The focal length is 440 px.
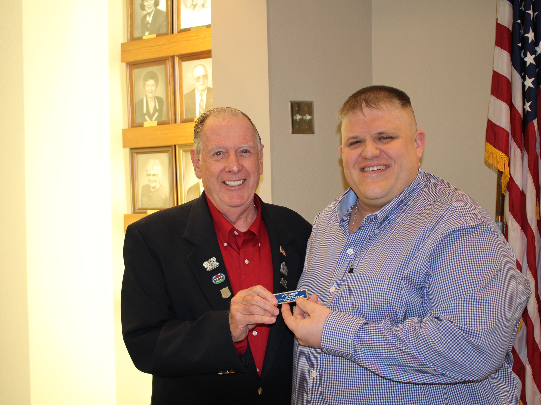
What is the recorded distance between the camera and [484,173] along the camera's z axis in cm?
308

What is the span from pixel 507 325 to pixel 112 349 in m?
3.37

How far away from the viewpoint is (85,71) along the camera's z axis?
12.0 ft

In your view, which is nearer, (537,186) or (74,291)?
(537,186)

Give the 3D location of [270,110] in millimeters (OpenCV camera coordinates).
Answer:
(-3, -564, 2671)

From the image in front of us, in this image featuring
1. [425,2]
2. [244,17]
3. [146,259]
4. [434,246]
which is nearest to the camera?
[434,246]

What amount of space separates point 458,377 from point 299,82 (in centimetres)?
204

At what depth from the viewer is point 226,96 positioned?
9.19 ft

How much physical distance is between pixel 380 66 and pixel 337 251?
2159mm

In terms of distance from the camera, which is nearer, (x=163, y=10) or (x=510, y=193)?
(x=510, y=193)

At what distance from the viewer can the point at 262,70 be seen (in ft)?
8.75

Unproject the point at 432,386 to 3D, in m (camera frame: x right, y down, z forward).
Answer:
(0.52, 0.59, 1.42)

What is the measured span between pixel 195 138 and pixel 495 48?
2.05 meters

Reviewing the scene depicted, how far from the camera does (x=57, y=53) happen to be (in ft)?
11.4

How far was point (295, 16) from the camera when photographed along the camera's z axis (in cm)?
278

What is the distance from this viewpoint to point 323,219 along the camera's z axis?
2022 millimetres

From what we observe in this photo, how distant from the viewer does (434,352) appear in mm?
1260

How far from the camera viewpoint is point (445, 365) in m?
1.27

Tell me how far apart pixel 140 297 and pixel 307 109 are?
1689mm

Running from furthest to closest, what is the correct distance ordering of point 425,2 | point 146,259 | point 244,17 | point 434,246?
point 425,2 > point 244,17 > point 146,259 > point 434,246

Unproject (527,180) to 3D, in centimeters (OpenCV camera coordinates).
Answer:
(159, -14, 273)

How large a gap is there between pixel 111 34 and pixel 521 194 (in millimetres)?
3339
